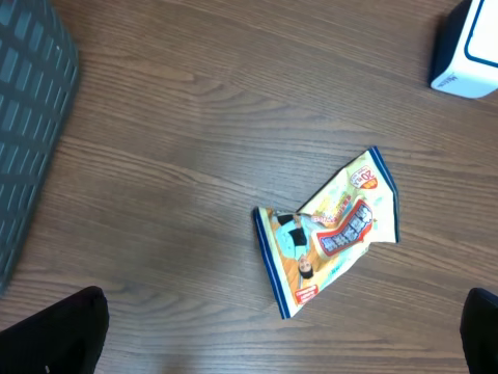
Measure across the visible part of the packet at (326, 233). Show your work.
Actual size ≈ 19.6 cm
Opposite edges: (266, 266), (397, 196)
Size in pixels = √((397 − 266)² + (266 − 196)²) = 149 px
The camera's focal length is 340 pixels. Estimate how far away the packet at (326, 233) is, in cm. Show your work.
Distance = focal length × actual size ÷ size in pixels = 340 × 19.6 ÷ 149 = 44.7 cm
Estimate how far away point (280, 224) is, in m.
0.416
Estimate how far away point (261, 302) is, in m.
0.451
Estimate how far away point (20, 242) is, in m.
0.390
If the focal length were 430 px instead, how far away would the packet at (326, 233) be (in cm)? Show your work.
Distance = focal length × actual size ÷ size in pixels = 430 × 19.6 ÷ 149 = 56.6 cm
